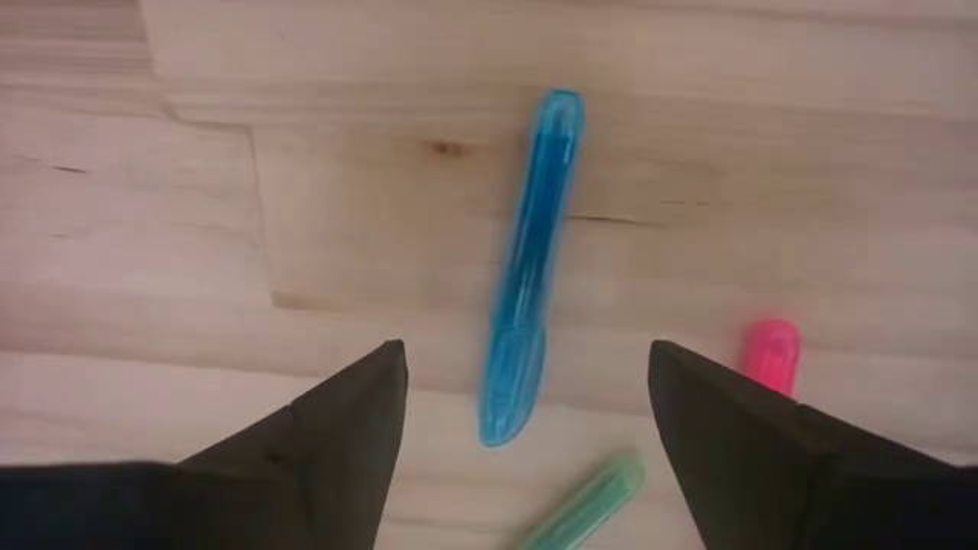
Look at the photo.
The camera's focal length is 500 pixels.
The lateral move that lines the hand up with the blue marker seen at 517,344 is 0.3 centimeters to the left.
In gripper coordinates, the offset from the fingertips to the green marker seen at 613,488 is 2.7 centimeters to the right, 5.0 centimeters down and 1.5 centimeters forward.
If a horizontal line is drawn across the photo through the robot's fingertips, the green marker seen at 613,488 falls below it.
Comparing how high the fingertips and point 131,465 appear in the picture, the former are higher.
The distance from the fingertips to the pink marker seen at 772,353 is 5.9 centimeters.
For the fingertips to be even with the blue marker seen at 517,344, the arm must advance 1.0 centimeters.
